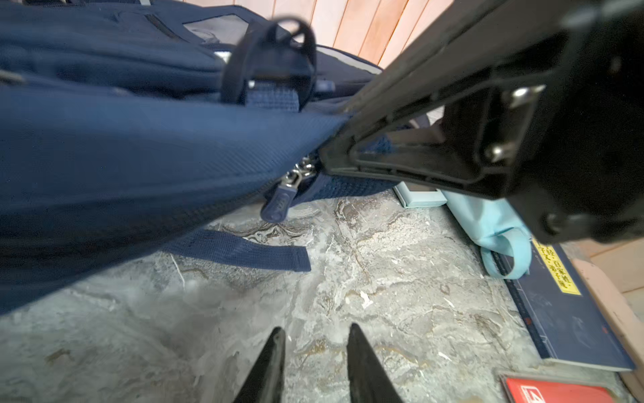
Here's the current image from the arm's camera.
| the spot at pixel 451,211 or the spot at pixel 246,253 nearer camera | the spot at pixel 246,253 |
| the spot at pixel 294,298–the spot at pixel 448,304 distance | 17 cm |
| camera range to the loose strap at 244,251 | 18 cm |
